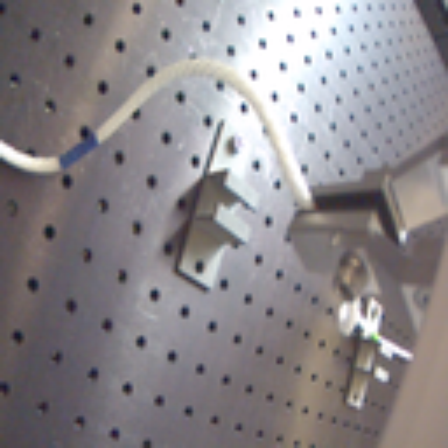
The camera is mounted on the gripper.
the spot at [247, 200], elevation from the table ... 1 in.
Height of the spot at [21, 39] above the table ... 0 in.
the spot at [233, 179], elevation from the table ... 1 in.
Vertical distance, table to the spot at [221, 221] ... 1 in.
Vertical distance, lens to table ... 9 in.
